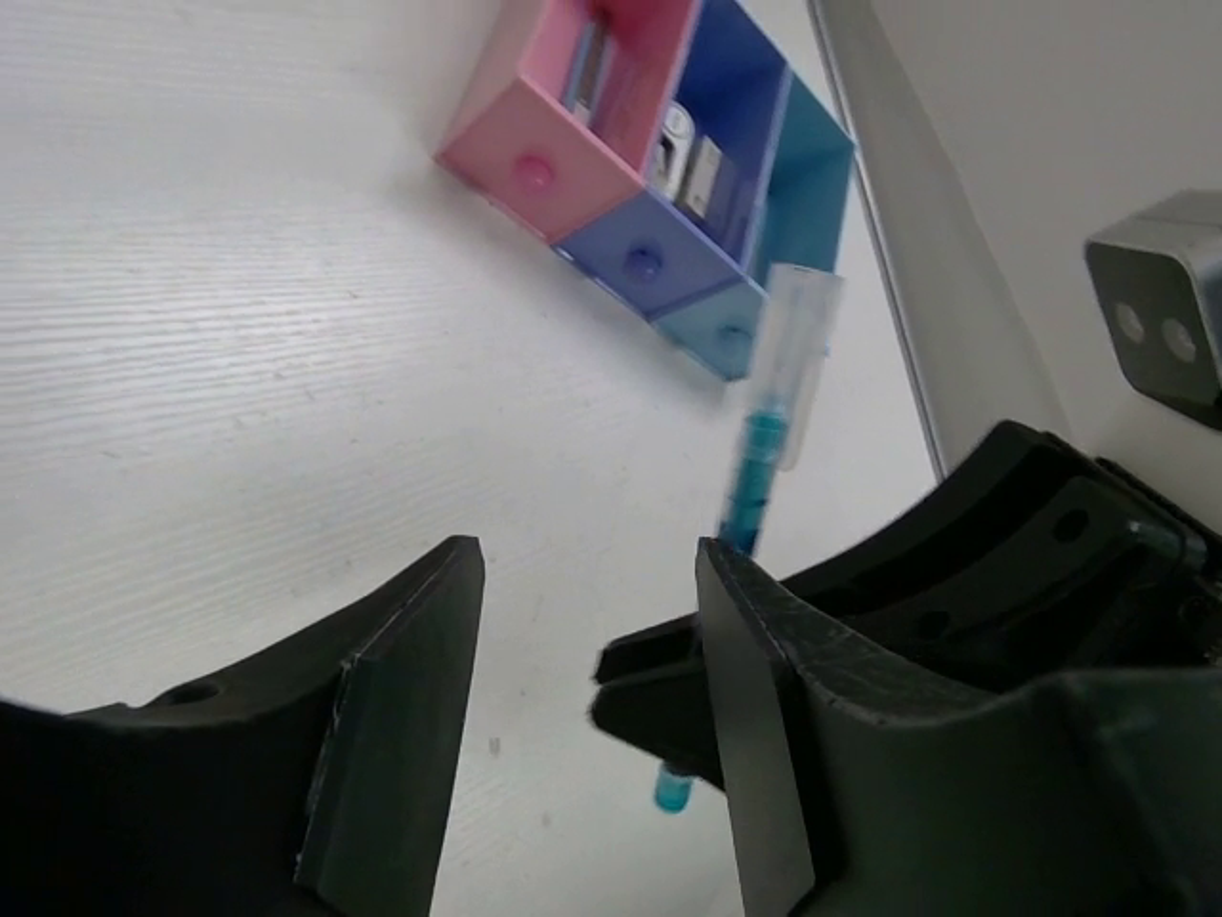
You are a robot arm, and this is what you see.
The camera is 301 millimetres above the table.
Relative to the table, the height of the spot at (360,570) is 0 millimetres.
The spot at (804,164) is 41 millimetres above the table.
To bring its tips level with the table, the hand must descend 184 millimetres.
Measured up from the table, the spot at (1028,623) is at 241 millimetres.
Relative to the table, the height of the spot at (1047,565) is 246 millimetres.
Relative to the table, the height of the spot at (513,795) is 0 millimetres.
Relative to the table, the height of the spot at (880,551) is 205 millimetres.
